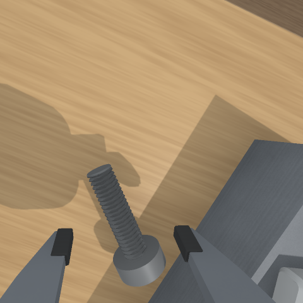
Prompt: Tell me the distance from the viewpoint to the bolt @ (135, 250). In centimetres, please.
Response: approximately 12.2 centimetres

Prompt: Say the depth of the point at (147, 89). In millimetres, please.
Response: approximately 134 millimetres

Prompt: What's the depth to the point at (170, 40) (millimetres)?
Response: approximately 134 millimetres

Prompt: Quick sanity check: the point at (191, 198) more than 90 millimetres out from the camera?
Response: yes

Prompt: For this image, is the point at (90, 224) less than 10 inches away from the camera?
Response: yes

